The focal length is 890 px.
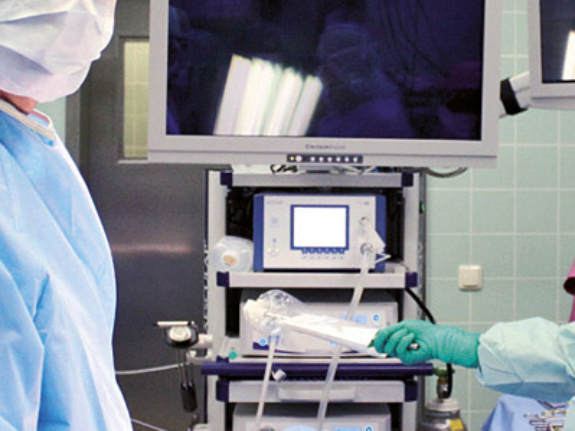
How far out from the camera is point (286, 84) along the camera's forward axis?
212 centimetres

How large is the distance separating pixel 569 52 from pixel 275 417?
1.16m

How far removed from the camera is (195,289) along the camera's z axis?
3.70 metres

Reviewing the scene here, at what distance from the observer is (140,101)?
3730 mm

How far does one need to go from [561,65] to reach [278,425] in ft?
3.72

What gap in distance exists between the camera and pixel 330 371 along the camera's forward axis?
6.67ft

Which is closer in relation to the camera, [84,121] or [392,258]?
[392,258]

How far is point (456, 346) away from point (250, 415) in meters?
0.59

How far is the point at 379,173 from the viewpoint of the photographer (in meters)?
2.20

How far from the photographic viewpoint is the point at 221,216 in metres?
2.26

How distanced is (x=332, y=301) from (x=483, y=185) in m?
1.47

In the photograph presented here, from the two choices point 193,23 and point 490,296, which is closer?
point 193,23

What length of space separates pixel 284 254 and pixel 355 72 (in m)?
0.47

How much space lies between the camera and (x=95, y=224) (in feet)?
3.99

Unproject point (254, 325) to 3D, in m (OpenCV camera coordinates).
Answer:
(-0.08, 0.26, 2.15)

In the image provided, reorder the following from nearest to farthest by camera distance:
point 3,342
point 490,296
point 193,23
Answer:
1. point 3,342
2. point 193,23
3. point 490,296

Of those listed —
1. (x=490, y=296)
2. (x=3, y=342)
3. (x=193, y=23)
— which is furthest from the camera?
(x=490, y=296)

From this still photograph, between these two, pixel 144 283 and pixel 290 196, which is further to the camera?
pixel 144 283

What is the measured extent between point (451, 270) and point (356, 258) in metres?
1.46

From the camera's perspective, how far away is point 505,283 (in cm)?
352

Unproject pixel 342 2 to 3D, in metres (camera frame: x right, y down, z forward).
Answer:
(0.13, -0.50, 2.10)

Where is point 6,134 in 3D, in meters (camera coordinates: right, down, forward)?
(-0.32, -0.09, 1.06)

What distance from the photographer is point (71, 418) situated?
0.96 metres
